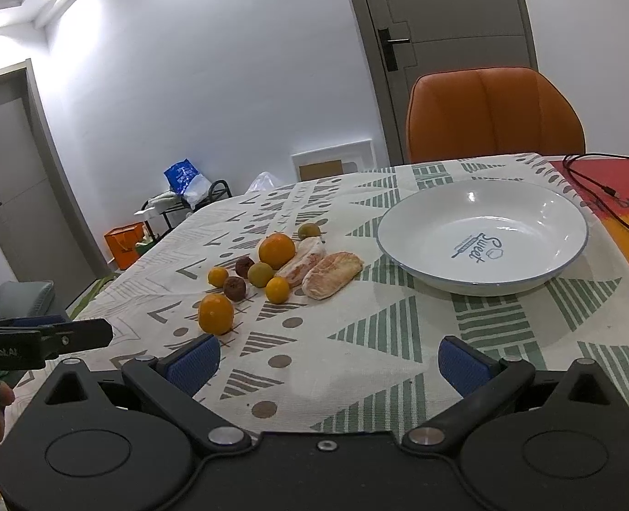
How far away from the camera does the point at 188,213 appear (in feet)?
6.79

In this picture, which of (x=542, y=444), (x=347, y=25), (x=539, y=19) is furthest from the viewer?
(x=347, y=25)

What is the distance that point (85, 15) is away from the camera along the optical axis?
1599 mm

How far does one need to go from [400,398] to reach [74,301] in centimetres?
295.5

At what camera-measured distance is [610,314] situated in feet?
0.62

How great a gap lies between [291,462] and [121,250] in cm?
283.4

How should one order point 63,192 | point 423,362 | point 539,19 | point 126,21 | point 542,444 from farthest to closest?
point 63,192, point 126,21, point 539,19, point 423,362, point 542,444

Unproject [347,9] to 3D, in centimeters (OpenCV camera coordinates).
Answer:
(15.4, -124.5, 140.4)

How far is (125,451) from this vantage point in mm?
46

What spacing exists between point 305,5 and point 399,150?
942mm

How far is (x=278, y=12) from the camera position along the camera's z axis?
4.841 ft

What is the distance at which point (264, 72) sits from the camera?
1678 millimetres

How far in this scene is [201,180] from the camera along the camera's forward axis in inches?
79.58

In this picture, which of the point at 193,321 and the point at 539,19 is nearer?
the point at 193,321

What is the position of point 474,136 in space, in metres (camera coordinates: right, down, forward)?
(0.396, -0.298, 0.750)

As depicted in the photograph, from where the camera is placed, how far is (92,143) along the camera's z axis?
2.15 m

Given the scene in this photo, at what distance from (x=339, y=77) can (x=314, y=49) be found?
205mm

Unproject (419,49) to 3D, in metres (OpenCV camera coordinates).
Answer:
(0.517, -1.034, 1.429)

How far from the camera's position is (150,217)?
210.2 centimetres

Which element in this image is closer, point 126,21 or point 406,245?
point 406,245

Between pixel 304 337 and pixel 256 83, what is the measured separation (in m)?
1.80

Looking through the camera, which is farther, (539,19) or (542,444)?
(539,19)

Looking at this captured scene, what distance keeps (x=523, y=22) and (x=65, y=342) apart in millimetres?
1990
